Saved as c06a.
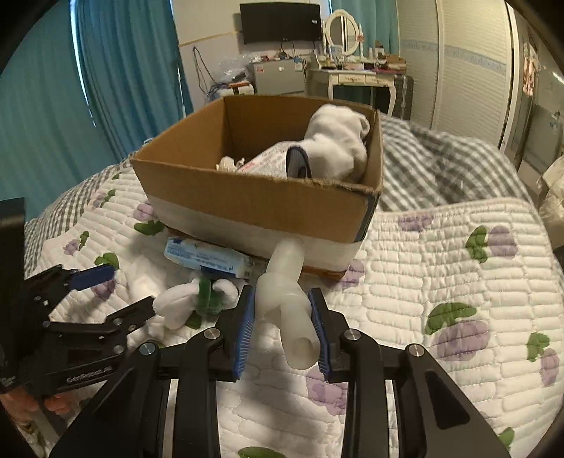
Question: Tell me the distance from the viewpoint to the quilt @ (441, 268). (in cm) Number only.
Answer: 17.7

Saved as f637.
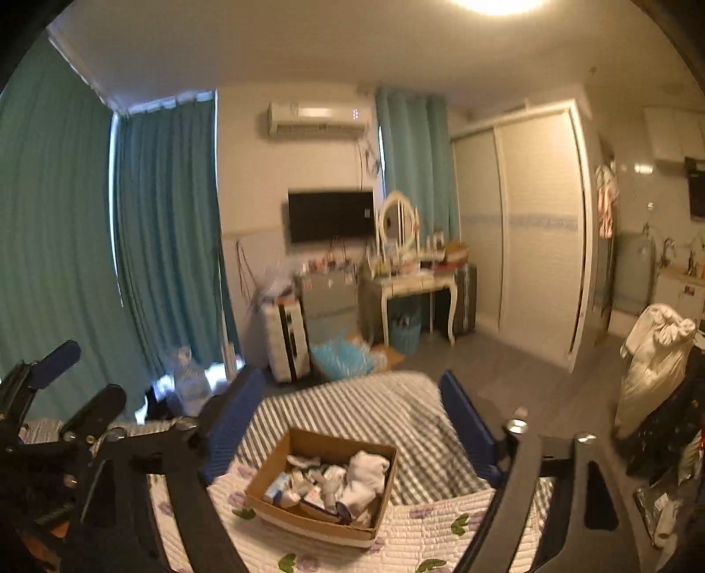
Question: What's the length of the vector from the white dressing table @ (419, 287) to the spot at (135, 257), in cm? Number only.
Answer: 233.4

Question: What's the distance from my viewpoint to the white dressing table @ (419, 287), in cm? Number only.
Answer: 214.4

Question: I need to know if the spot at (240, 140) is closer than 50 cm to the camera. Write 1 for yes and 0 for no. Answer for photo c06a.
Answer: 1

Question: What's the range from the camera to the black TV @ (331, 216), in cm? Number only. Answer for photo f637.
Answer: 213.2

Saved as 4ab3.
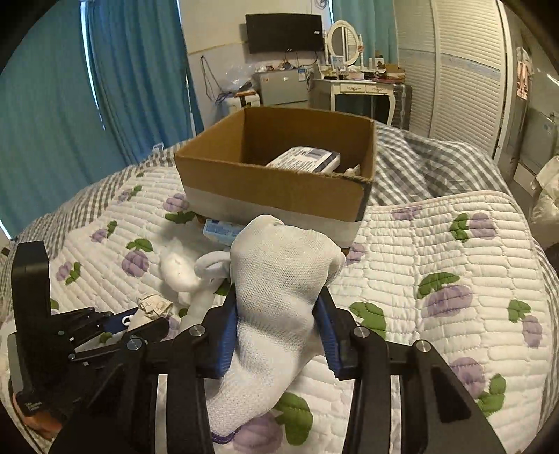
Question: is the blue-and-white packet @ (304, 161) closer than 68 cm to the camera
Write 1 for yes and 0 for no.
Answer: 1

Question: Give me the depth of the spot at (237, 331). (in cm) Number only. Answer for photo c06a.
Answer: 7.7

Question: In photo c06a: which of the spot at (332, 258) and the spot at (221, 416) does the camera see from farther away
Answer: spot at (332, 258)

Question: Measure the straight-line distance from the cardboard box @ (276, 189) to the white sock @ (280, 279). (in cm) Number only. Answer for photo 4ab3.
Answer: 11.5

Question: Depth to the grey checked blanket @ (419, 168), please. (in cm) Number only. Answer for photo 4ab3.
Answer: 30.8

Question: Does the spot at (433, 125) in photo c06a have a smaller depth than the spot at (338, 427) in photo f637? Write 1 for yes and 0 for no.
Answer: 0

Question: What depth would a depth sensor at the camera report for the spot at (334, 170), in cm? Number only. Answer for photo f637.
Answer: 212.5

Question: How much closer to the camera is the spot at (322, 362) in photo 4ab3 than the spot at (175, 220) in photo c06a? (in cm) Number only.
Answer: 4.9

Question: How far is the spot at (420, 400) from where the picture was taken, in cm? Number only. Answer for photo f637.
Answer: 66.1

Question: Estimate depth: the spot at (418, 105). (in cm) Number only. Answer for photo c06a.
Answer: 169.0

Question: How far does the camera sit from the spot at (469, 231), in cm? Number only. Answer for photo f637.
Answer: 251.2

